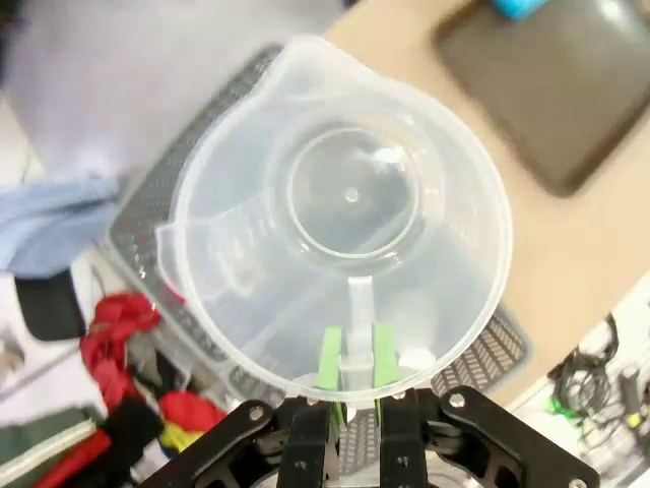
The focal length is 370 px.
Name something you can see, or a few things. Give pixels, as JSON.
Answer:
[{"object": "clear measuring beaker", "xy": [344, 203]}]

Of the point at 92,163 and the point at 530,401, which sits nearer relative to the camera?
the point at 530,401

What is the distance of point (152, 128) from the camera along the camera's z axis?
1445 mm

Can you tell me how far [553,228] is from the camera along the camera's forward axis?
17.70 inches

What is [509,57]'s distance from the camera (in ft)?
1.322

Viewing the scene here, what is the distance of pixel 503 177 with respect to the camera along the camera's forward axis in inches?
17.55

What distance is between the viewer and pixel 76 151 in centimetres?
152.0

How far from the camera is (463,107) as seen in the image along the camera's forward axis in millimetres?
432

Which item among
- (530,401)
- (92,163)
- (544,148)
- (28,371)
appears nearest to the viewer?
(544,148)

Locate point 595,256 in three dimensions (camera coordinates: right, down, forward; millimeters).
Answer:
(399, 10, 447)

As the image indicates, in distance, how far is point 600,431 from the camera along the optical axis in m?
0.624

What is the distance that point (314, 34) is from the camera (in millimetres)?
1277

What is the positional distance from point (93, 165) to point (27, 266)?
2.342 feet

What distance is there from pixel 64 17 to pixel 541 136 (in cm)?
231.6

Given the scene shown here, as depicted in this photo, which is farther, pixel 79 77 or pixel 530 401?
pixel 79 77

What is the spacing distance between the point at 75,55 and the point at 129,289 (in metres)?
1.276

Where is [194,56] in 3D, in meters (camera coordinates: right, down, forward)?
(-0.565, -0.822, 1.349)

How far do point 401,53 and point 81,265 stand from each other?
185.0 cm
